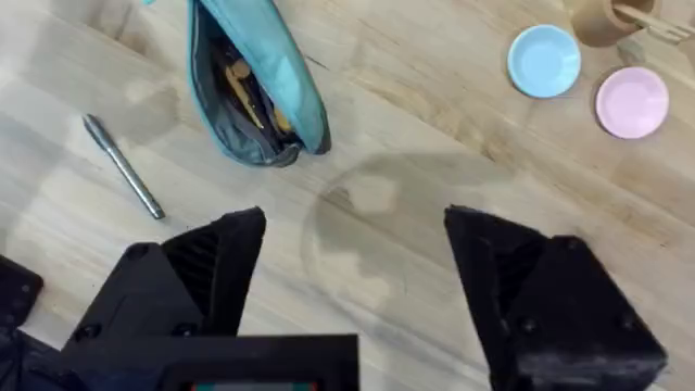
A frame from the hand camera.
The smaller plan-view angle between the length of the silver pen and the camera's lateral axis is 55 degrees.
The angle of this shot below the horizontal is 85 degrees.
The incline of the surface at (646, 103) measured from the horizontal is 7 degrees.
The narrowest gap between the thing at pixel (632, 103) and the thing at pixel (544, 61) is 3cm.
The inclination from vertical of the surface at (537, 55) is 89 degrees.
